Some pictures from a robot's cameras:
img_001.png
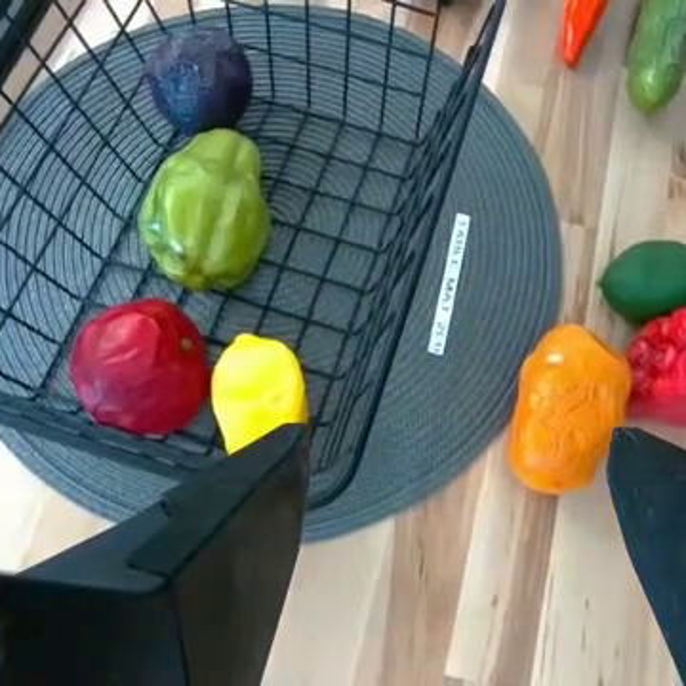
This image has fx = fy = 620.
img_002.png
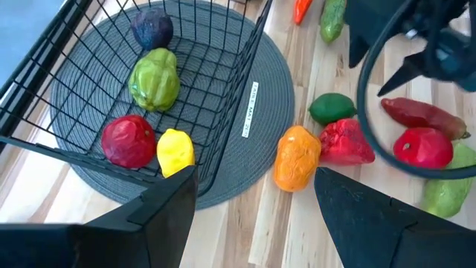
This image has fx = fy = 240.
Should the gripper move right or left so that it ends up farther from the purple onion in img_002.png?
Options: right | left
right
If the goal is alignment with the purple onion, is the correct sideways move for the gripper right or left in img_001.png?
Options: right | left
left
